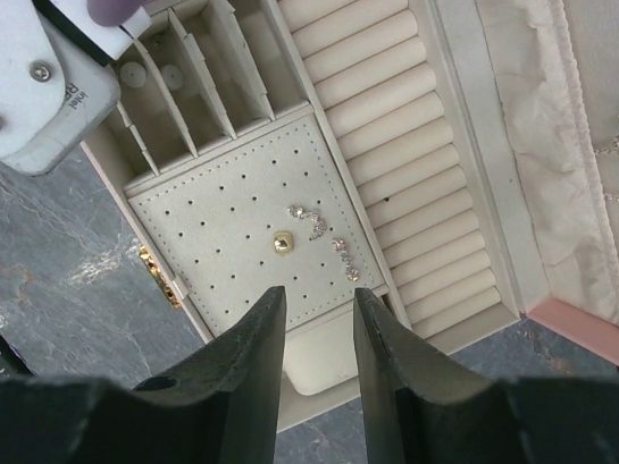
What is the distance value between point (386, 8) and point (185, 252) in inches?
6.01

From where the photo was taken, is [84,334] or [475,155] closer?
[475,155]

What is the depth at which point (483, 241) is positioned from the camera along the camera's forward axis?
253 mm

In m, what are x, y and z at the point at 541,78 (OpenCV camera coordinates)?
(0.096, -0.063, 0.179)

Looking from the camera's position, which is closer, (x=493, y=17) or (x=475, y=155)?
(x=493, y=17)

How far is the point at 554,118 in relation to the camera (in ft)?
0.606

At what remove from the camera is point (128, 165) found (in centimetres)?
23.0

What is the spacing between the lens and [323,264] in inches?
9.43

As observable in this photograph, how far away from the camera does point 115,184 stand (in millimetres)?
206

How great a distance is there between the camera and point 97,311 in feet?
1.019

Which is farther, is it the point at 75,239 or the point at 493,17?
the point at 75,239

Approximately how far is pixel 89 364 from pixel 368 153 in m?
0.251

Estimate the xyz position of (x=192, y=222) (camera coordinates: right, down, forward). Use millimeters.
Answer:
(-57, -4, 219)

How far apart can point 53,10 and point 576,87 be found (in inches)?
7.10

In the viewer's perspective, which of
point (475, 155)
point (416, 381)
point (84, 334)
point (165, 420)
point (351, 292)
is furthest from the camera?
point (84, 334)

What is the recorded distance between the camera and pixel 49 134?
5.16 inches

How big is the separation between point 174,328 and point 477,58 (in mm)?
260

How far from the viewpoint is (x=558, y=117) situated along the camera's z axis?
0.183 m

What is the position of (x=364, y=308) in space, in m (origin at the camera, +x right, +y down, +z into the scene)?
(0.015, 0.021, 0.120)

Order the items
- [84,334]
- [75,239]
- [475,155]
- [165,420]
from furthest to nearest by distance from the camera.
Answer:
[84,334] > [75,239] > [475,155] > [165,420]

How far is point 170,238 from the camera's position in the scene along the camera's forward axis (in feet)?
0.718

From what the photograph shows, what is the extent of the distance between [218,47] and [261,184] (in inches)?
2.78

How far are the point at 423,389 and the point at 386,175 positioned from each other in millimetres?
179
